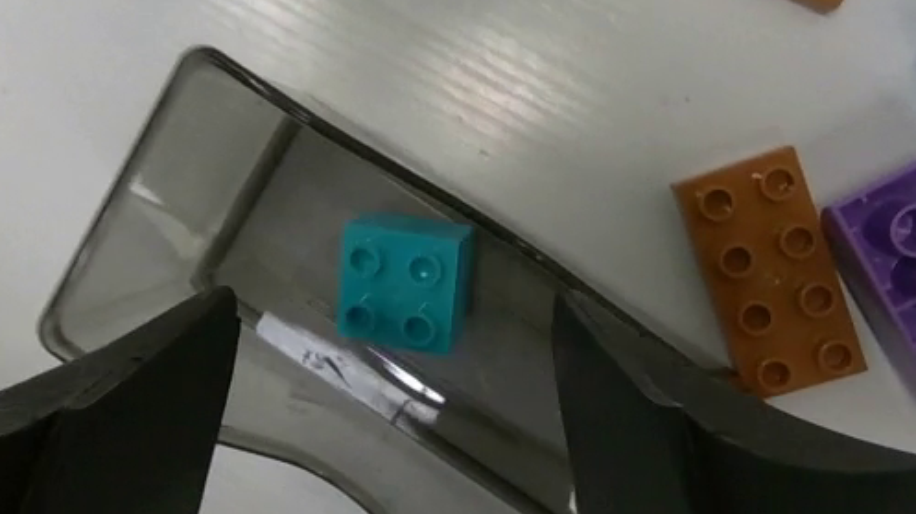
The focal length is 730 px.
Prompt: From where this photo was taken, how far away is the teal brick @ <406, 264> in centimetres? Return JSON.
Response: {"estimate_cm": 18.9}

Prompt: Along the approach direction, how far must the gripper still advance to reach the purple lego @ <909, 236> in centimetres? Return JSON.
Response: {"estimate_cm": 2.7}

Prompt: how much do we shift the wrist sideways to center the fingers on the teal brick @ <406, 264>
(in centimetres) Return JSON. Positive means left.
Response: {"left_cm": -0.2}

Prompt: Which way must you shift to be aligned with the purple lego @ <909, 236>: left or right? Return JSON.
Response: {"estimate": "right"}

